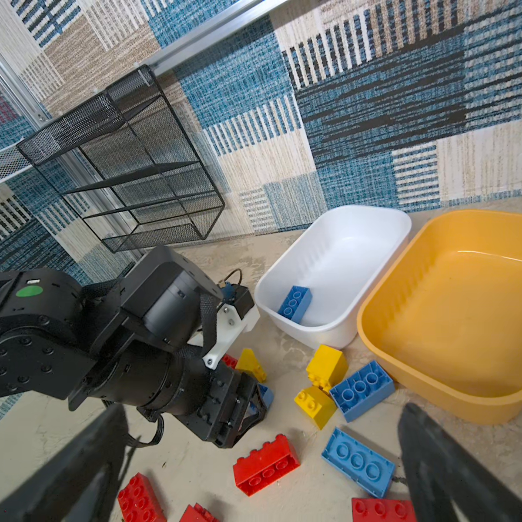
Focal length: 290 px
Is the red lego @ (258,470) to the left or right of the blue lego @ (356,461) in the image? left
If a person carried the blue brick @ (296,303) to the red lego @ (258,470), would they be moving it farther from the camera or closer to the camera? closer
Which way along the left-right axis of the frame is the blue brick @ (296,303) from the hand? right
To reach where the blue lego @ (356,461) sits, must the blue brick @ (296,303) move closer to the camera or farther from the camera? closer
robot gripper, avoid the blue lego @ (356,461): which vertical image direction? up
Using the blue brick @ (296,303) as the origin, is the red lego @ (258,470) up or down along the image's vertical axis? down
